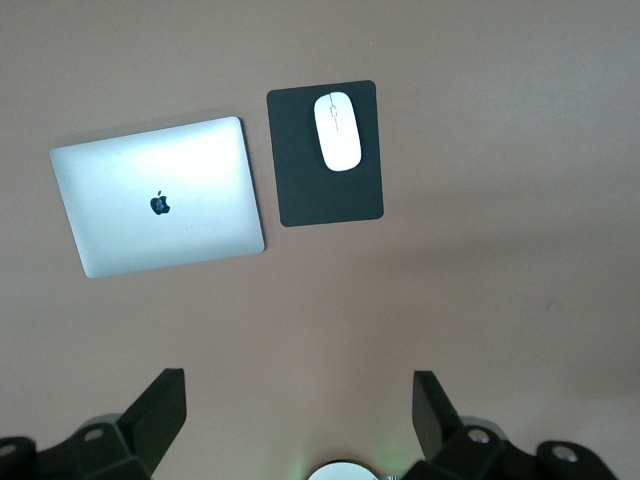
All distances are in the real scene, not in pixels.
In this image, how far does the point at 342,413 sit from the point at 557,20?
0.710m

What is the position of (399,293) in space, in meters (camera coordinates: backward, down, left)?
(-0.643, 0.082, -0.126)

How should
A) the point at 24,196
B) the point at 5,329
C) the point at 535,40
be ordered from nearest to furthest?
the point at 535,40 < the point at 24,196 < the point at 5,329

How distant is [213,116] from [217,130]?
0.083ft

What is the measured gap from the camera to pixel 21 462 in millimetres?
95

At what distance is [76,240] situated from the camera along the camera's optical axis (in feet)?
2.057

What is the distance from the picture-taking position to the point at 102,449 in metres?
0.098

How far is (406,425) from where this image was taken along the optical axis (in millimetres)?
693

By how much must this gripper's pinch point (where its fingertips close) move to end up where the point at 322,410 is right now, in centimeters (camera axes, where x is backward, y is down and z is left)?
(-52.6, 23.5, -0.9)

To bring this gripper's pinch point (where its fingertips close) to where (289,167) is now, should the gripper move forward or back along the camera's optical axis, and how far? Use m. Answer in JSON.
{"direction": "forward", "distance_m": 0.440}

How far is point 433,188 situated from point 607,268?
0.320m

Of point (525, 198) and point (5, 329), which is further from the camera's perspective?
point (5, 329)

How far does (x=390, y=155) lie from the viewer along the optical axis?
1.966ft

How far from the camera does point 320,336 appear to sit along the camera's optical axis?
2.169 ft

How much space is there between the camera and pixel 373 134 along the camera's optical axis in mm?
593

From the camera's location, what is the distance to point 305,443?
70.5 cm

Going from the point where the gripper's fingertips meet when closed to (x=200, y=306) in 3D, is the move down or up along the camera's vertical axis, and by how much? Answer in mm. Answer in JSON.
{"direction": "down", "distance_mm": 43}

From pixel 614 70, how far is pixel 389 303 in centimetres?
48.5

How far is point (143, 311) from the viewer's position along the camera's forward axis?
2.153 feet

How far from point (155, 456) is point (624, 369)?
2.637 feet

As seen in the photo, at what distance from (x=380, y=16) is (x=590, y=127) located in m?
0.360

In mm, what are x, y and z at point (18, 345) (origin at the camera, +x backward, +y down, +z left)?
(-672, 177, 533)

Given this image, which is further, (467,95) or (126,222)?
(126,222)

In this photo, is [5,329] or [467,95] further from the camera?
[5,329]

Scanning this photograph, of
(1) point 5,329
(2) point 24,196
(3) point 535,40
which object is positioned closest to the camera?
(3) point 535,40

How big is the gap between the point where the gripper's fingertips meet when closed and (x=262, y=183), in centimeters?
48.1

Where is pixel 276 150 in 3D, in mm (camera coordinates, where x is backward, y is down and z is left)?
(-600, -145, 72)
